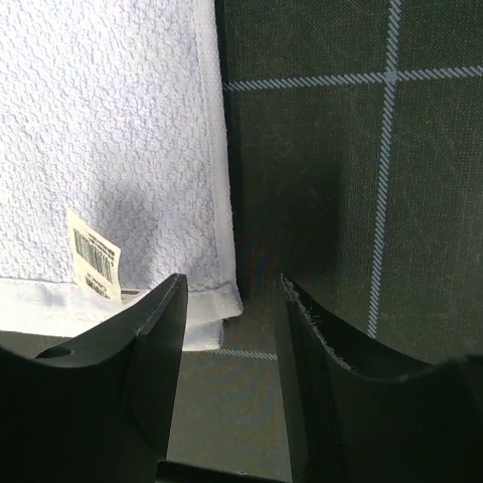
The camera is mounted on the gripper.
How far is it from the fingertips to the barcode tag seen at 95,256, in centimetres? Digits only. 5.5
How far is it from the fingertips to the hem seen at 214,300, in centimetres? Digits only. 1.3
